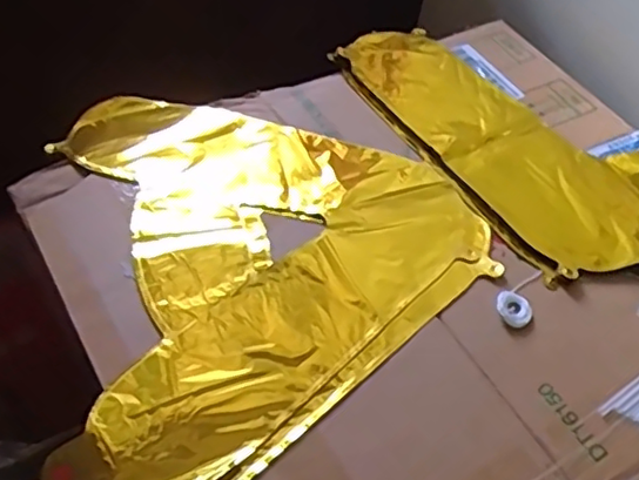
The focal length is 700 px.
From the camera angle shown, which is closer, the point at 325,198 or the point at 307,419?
the point at 307,419

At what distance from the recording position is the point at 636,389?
0.538 meters

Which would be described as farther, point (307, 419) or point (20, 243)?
point (20, 243)

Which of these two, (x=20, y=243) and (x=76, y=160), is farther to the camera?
(x=20, y=243)

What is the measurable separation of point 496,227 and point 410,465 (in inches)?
9.44

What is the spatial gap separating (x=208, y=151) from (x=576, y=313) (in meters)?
0.351

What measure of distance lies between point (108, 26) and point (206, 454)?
678 millimetres

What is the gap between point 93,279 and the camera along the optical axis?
1.814ft

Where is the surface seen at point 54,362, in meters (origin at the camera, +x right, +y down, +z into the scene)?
(-0.411, 0.190, 1.075)

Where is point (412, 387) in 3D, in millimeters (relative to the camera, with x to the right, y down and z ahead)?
(69, 109, 518)

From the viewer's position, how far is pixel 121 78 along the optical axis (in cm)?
100.1

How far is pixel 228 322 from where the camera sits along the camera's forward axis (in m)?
0.543

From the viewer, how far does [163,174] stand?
0.639m

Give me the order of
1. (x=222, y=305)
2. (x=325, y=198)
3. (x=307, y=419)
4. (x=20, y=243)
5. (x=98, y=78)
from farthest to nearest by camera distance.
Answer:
(x=20, y=243) > (x=98, y=78) > (x=325, y=198) > (x=222, y=305) > (x=307, y=419)

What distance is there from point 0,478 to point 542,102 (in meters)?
0.826

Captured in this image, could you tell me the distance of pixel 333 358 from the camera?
0.528 meters

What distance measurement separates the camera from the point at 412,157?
680 mm

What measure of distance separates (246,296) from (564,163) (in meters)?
0.337

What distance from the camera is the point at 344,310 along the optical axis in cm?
55.4

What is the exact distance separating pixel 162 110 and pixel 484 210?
0.330m

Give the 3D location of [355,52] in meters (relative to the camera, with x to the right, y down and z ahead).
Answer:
(0.039, -0.205, 0.769)

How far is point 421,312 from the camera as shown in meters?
0.561

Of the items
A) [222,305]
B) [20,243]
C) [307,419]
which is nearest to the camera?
[307,419]
